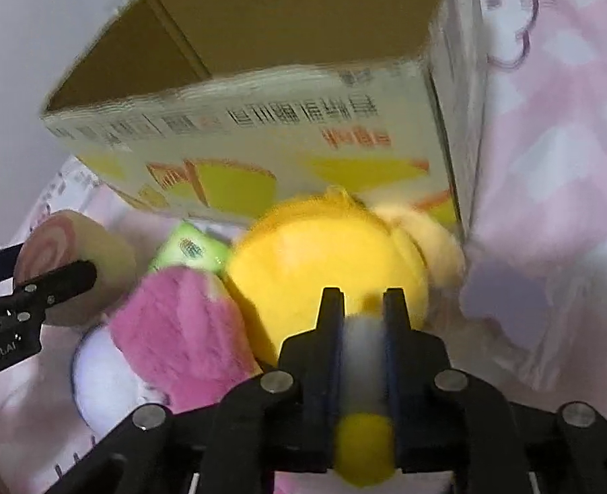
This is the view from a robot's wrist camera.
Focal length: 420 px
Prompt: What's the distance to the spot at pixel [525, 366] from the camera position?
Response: Around 15.1cm.

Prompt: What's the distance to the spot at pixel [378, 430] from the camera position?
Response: Around 7.6cm.

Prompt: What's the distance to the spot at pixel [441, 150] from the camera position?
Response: Around 12.9cm.

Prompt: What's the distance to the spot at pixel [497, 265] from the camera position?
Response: Around 15.3cm.

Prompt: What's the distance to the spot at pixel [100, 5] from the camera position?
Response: Around 97.6cm.

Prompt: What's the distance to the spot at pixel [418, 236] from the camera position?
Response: Around 16.2cm.

